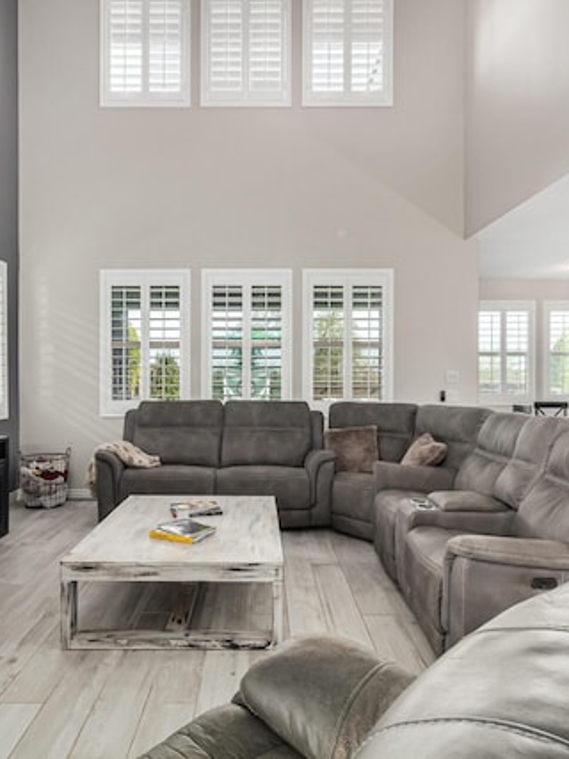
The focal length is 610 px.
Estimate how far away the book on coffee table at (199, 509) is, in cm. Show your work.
Edges: (169, 511), (221, 506)
True span ≈ 30.0 cm
Apparent span = √((221 - 169)² + (511 - 506)²) = 52 px
Depth = focal length · true span / apparent span = 610 · 30.0 / 52 = 351.9 cm
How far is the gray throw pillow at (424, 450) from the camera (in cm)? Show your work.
Edges: (403, 455), (446, 455)
True span ≈ 31.1 cm
Apparent span = 446 - 403 = 43 px
Depth = focal length · true span / apparent span = 610 · 31.1 / 43 = 441.2 cm
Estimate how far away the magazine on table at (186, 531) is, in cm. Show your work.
Edges: (149, 531), (215, 531)
True span ≈ 32.3 cm
Apparent span = 215 - 149 = 66 px
Depth = focal length · true span / apparent span = 610 · 32.3 / 66 = 298.5 cm
